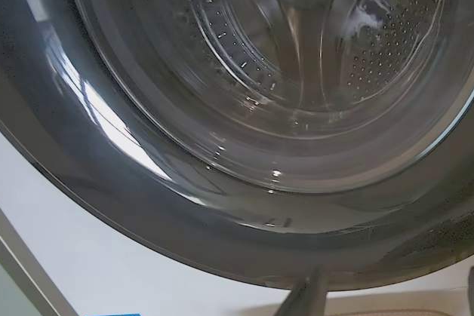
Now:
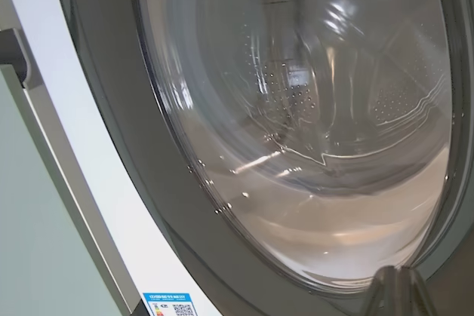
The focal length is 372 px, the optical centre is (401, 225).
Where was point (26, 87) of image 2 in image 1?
out of view
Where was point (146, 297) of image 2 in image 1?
out of view
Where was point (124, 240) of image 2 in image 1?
[50, 258]
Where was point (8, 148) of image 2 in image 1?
out of view
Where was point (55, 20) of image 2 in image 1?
out of view
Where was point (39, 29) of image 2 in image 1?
out of view
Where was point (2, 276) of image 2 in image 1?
out of view
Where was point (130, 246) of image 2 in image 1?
[57, 264]
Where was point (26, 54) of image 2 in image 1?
out of view
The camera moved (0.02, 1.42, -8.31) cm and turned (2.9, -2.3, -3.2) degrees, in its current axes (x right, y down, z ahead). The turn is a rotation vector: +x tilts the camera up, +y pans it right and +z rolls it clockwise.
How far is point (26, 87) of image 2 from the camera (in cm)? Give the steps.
Same point in image 1: out of view, so can't triangulate
Depth ≈ 35.8 cm
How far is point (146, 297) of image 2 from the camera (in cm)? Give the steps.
Same point in image 1: out of view, so can't triangulate
Depth ≈ 53.5 cm
